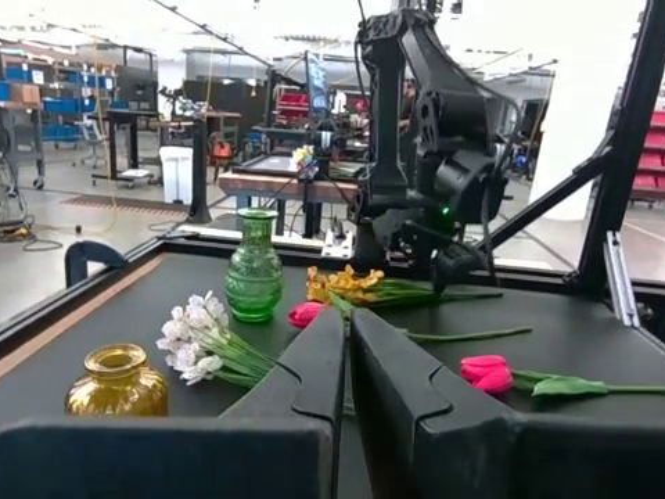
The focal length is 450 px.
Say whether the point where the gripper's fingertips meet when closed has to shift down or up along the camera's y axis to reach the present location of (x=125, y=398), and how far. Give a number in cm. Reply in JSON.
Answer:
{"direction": "down", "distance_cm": 7.1}

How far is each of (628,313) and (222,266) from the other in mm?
605

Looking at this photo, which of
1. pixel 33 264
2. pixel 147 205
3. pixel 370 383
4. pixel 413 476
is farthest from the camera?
pixel 147 205

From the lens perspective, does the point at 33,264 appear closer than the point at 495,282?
No

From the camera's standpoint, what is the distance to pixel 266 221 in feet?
1.74

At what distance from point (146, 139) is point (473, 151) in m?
5.77

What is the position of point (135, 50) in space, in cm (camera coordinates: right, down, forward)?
(-208.3, -209.4, 461.5)

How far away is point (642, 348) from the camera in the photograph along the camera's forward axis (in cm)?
57.4

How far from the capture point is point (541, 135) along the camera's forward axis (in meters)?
4.42

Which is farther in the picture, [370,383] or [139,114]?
[139,114]

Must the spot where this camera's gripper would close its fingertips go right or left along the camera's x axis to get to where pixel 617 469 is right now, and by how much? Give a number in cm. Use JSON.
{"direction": "right", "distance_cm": 1.9}

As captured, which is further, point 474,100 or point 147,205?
point 147,205

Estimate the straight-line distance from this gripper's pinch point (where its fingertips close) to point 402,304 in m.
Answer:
0.54

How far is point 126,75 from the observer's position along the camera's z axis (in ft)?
15.33

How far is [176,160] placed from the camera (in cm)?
464.0

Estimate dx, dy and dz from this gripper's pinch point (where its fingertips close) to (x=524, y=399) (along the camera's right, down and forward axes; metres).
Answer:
(0.179, 0.125, 0.329)

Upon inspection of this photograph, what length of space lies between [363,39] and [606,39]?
4339mm

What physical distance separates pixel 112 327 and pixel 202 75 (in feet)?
15.72

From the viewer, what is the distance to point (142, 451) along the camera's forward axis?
35 mm

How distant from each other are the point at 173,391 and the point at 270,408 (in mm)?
379

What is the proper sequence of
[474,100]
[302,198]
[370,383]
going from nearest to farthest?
1. [370,383]
2. [474,100]
3. [302,198]

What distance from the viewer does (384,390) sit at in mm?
73

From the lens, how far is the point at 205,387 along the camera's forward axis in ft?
1.34

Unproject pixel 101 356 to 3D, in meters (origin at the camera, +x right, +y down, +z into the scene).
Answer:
(-0.143, 0.067, 0.269)

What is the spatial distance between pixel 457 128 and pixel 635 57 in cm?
34.7

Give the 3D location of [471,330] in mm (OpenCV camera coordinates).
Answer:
(176, 103, 580)

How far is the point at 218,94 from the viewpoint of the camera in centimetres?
464.8
